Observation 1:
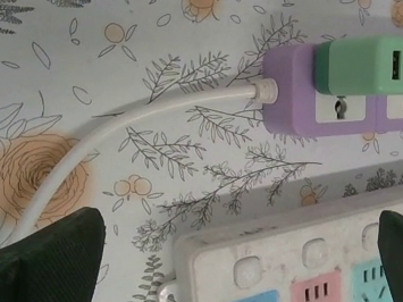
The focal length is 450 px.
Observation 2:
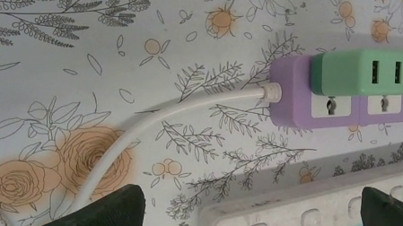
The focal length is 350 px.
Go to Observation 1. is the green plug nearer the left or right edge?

right

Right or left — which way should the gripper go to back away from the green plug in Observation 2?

left

